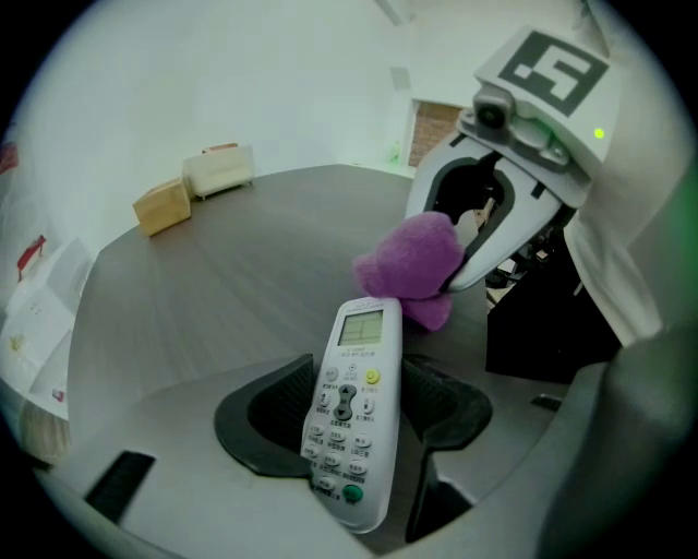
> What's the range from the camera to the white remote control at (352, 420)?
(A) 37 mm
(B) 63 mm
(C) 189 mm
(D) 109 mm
(B)
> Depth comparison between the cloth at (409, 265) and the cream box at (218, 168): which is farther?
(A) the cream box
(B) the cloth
(A)
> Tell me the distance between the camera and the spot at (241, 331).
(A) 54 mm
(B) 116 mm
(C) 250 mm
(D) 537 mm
(B)
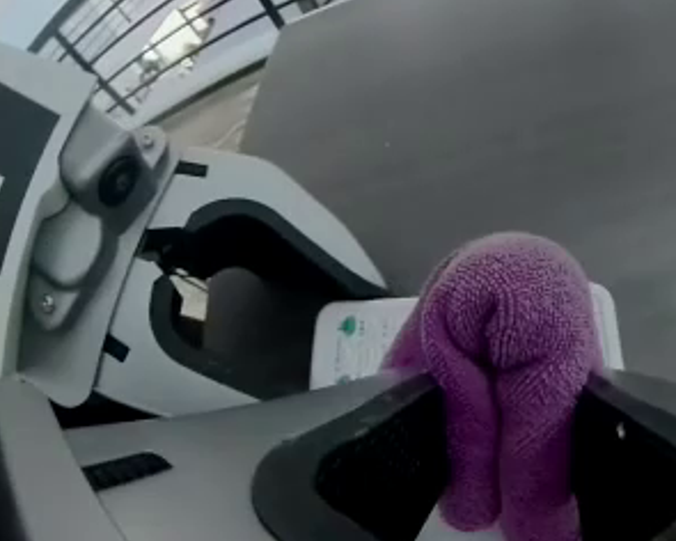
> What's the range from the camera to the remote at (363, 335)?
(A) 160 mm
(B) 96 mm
(A)
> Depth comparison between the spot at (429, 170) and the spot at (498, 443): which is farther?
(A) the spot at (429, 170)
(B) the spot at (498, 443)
(A)
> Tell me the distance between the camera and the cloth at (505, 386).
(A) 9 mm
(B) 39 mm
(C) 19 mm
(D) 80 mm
(D)
